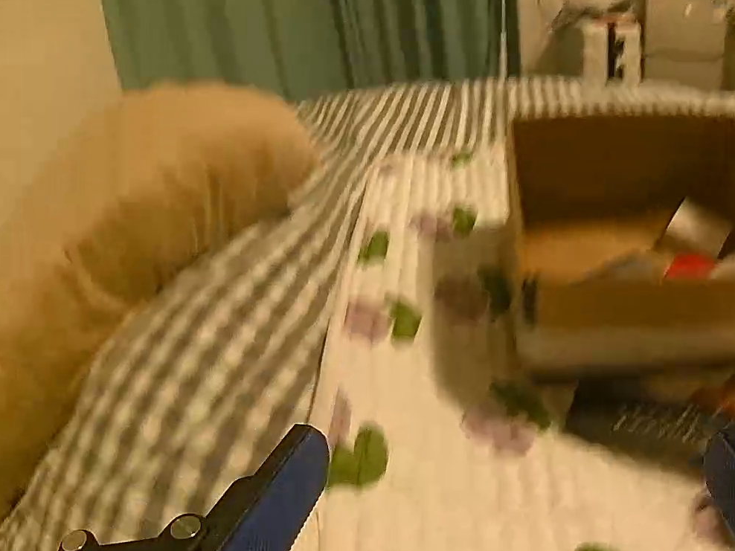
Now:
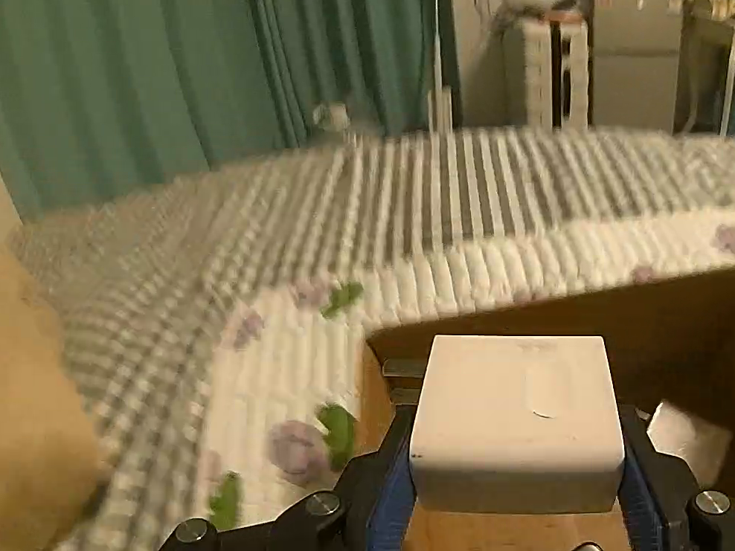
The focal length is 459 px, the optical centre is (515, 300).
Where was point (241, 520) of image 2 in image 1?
[387, 253]
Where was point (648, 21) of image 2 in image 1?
[695, 28]
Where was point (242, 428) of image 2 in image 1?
[389, 211]
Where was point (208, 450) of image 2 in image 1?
[365, 217]
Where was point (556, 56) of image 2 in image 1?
[612, 54]
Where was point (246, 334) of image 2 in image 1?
[388, 169]
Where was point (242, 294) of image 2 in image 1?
[382, 150]
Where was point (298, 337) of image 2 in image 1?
[428, 175]
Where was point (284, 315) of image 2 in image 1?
[417, 163]
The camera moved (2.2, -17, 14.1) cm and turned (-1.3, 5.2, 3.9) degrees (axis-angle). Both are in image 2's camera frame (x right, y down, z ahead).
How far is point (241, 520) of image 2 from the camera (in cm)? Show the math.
Same point in image 1: (387, 253)
Lens distortion: too large to triangulate
Estimated depth ≈ 21.5 cm
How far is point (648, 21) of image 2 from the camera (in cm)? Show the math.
Same point in image 1: (695, 28)
Lens distortion: too large to triangulate
Estimated depth ≈ 157.4 cm
